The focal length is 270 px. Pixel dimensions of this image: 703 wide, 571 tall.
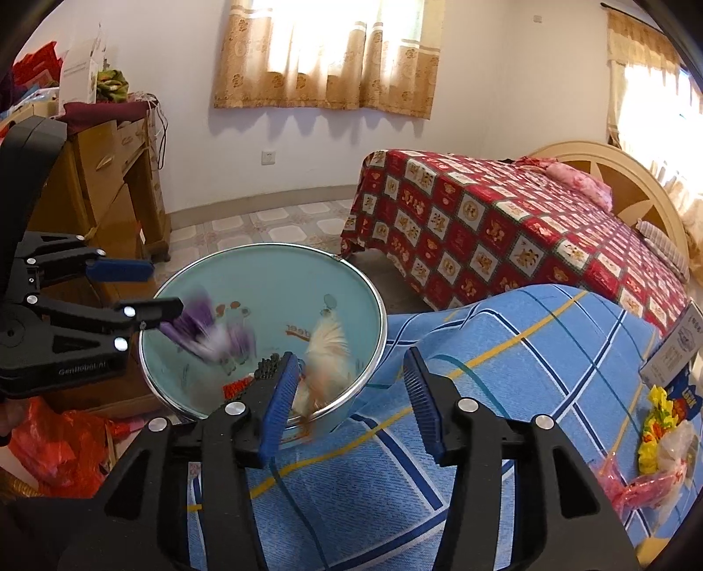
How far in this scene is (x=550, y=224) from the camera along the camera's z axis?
0.547m

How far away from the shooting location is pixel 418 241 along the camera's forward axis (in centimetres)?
89.7

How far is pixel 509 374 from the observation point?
17.9 cm

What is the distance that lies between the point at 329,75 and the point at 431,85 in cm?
83.5

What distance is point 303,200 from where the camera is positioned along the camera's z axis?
1.810 meters

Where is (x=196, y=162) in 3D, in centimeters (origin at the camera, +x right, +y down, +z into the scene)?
(-87.7, -72.6, 127.0)

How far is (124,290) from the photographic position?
0.493 meters

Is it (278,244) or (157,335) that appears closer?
(157,335)

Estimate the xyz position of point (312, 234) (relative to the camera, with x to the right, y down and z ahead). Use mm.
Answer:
(-200, -305, 1520)

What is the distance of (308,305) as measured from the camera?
34.1cm

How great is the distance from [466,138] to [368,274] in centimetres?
197.8

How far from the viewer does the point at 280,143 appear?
147.6cm

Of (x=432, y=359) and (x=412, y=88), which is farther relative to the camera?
(x=412, y=88)

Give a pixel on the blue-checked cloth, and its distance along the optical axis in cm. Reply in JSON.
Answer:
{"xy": [505, 352], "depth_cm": 19.6}

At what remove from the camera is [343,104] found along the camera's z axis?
1400 mm

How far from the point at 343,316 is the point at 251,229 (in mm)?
1357

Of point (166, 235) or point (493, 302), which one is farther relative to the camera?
point (166, 235)

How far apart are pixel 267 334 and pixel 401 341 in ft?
0.637
